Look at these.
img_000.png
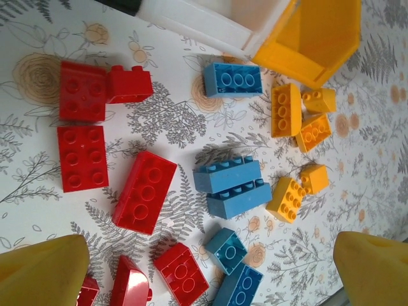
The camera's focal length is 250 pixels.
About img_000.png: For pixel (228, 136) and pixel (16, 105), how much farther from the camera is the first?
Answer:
10.1 cm
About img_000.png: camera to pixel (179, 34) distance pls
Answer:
25.1 cm
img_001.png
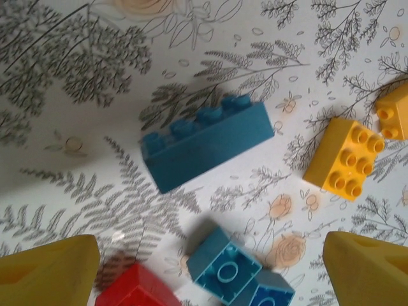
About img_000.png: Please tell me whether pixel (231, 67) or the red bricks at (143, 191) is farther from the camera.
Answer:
pixel (231, 67)
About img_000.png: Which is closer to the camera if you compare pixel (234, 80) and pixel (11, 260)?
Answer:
pixel (11, 260)
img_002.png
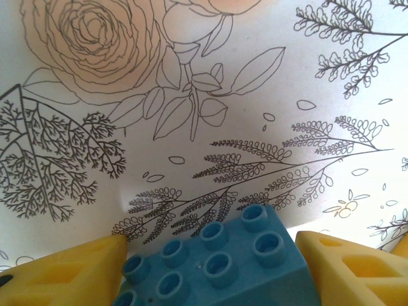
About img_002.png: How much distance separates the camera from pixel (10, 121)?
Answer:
7.6 cm
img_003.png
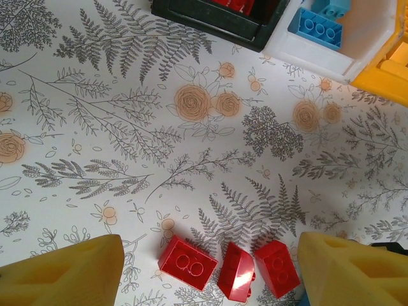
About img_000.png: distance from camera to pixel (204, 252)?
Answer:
26.0 cm
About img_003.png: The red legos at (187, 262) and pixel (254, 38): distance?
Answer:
23.2 cm
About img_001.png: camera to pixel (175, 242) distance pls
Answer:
15.7 cm
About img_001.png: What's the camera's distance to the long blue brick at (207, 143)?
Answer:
11.6 cm
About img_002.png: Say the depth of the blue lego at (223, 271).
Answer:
7.1 cm
